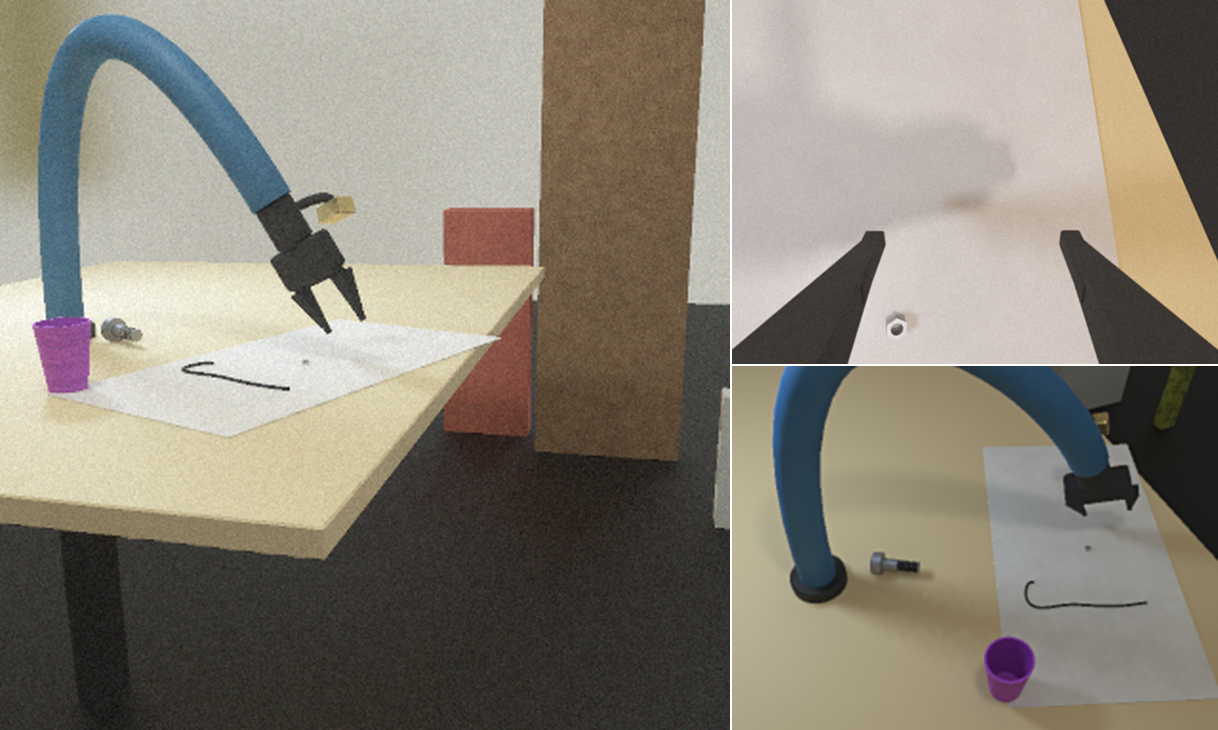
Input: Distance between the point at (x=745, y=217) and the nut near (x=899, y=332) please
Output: Around 90mm.
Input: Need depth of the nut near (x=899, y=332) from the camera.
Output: Depth: 184mm.
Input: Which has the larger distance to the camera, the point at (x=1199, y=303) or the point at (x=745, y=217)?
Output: The point at (x=1199, y=303), it's more distant.
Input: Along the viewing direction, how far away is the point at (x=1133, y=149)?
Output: It's about 236mm away.
